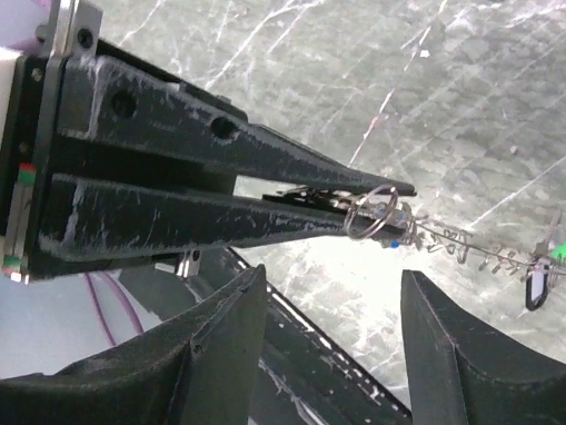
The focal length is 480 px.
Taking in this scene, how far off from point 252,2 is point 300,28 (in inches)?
2.76

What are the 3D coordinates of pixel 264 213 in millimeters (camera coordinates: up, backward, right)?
(0, -167, -6)

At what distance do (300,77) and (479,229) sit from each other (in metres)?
0.223

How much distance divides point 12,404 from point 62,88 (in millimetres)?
107

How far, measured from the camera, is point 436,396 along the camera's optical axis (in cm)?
8.0

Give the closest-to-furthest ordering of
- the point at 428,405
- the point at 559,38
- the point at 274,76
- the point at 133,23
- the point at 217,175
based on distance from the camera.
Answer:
1. the point at 428,405
2. the point at 217,175
3. the point at 559,38
4. the point at 274,76
5. the point at 133,23

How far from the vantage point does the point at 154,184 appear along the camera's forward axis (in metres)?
0.157

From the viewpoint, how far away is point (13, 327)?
73.3 cm

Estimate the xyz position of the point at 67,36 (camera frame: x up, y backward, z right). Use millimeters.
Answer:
(49, -143, -59)

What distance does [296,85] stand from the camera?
0.468 m

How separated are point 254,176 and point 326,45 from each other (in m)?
0.322

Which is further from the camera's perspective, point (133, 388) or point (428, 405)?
point (428, 405)

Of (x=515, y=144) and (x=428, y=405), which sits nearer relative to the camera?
(x=428, y=405)

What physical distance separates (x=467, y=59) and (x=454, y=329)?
1.117ft

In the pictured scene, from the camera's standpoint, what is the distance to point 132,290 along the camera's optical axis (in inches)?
23.11

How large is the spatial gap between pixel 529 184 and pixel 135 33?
1.600 feet

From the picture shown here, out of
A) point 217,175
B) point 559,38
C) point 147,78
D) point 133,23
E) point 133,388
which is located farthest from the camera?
point 133,23

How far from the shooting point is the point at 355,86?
0.431 m

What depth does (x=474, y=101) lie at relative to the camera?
36.8cm

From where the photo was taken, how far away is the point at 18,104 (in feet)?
0.454

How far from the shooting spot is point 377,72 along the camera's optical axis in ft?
1.375

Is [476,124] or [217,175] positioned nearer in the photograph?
[217,175]

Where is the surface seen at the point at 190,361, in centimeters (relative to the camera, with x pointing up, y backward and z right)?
(-2.5, -8.3, -1.5)
